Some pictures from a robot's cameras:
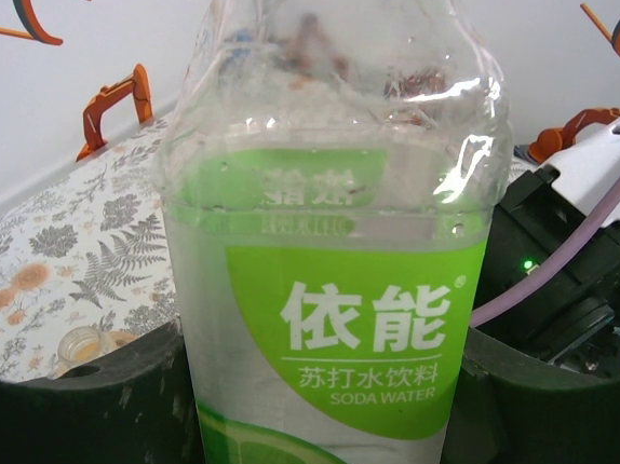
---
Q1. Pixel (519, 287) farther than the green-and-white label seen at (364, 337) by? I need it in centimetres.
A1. 14.0 cm

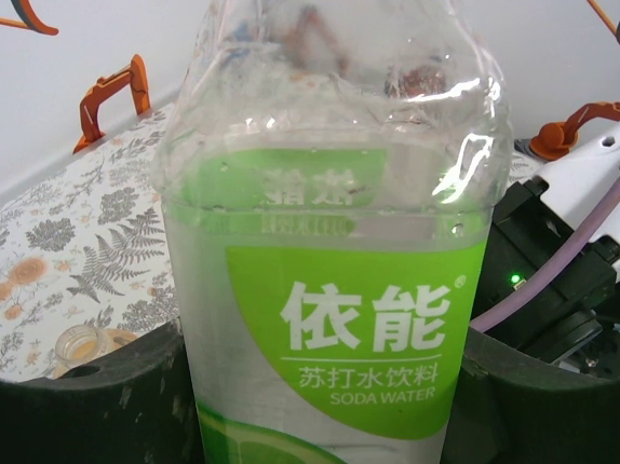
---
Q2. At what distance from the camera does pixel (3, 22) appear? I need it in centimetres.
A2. 54.3 cm

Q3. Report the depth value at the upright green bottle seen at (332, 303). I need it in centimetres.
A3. 6.3 cm

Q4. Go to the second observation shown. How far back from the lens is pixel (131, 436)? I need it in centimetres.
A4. 6.2 cm

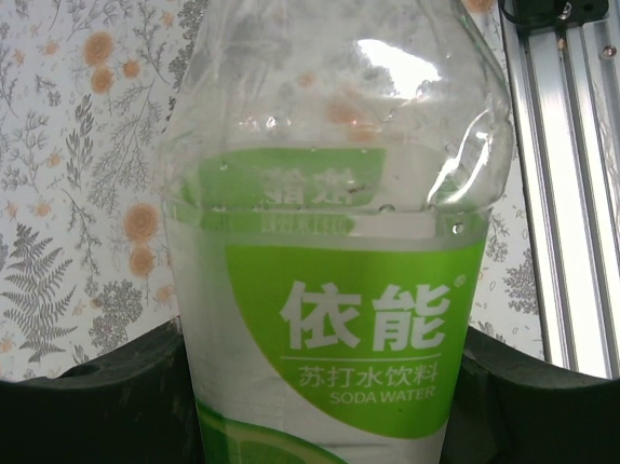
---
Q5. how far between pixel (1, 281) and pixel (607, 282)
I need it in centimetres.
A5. 60.9 cm

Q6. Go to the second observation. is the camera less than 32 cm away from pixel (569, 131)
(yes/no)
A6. No

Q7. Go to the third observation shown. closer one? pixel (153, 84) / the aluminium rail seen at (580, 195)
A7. The aluminium rail seen at (580, 195)

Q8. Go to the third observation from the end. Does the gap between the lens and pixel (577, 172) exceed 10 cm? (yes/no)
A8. Yes

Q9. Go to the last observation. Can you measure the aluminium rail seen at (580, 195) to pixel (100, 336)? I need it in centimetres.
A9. 47.3 cm

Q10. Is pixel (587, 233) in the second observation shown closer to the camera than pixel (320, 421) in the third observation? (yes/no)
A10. No

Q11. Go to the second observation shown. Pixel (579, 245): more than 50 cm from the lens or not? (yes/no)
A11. No

